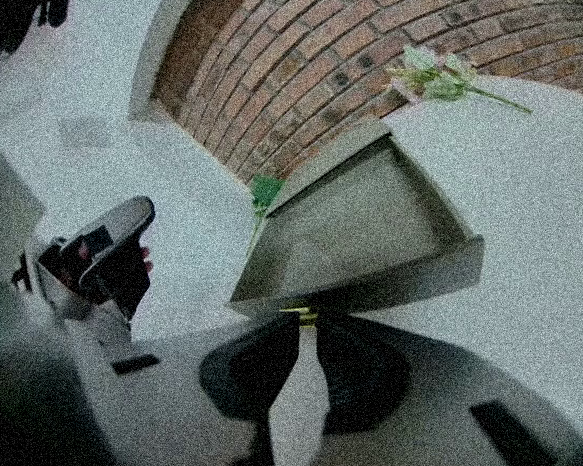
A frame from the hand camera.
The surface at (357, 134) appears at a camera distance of 20.8 cm.
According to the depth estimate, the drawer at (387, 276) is 7.8 cm from the camera.
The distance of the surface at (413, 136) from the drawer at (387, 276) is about 25.1 cm.
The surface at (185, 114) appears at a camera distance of 48.8 cm.
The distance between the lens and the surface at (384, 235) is 12.8 cm.
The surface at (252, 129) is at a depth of 47.7 cm.
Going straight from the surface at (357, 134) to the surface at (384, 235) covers 17.3 cm.
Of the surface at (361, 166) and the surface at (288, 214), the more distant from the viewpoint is the surface at (288, 214).
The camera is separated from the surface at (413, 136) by 18.9 cm.
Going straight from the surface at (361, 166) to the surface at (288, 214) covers 13.8 cm.
